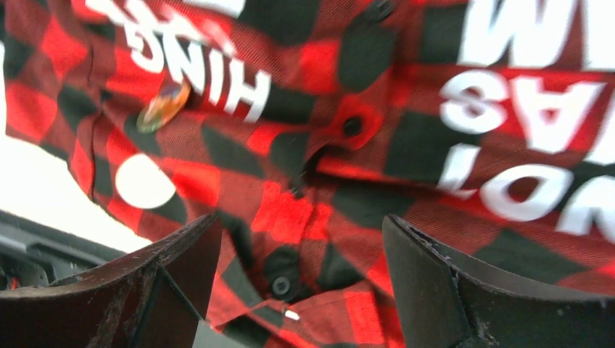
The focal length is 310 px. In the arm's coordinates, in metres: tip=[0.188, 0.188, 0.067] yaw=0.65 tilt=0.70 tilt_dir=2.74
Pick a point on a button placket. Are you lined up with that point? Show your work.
Button placket: at (353, 124)
Where the gripper would land, going straight down: (325, 195)
Gap right in the image ≈ 0.014 m
Gap up in the image ≈ 0.041 m
Image right, in the arm's axes = (cos(yaw), sin(yaw)) = (cos(0.65), sin(0.65)) = (0.796, 0.605)
Image up, in the arm's axes = (-sin(yaw), cos(yaw)) = (-0.605, 0.796)
Move = gap right × image right + gap up × image up = 0.014 × (0.796, 0.605) + 0.041 × (-0.605, 0.796) = (-0.014, 0.041) m
Goal = tip + move = (0.188, 0.188) + (-0.014, 0.041) = (0.174, 0.229) m
Distance to move = √((-0.014)² + 0.041²) = 0.043 m
Lined up (within 0.02 m)? 0.043 ≥ 0.02, so no
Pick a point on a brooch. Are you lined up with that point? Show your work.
Brooch: at (164, 106)
Where the gripper would land, going straight down: (325, 195)
Gap right in the image ≈ -0.113 m
Gap up in the image ≈ 0.048 m
Image right, in the arm's axes = (cos(yaw), sin(yaw)) = (cos(0.65), sin(0.65)) = (0.796, 0.605)
Image up, in the arm's axes = (-sin(yaw), cos(yaw)) = (-0.605, 0.796)
Move = gap right × image right + gap up × image up = -0.113 × (0.796, 0.605) + 0.048 × (-0.605, 0.796) = (-0.119, -0.030) m
Goal = tip + move = (0.188, 0.188) + (-0.119, -0.030) = (0.069, 0.158) m
Distance to move = √((-0.119)² + (-0.030)²) = 0.123 m
Lined up (within 0.02 m)? 0.123 ≥ 0.02, so no
